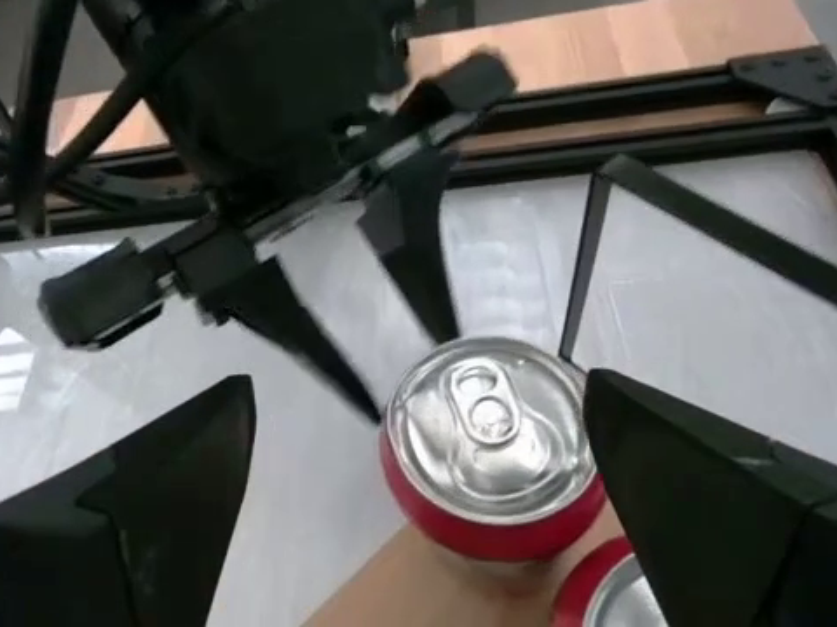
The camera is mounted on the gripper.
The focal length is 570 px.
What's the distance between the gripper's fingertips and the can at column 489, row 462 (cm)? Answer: 4.5 cm
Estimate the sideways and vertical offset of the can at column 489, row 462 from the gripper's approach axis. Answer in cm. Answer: right: 2.1 cm; down: 3.0 cm
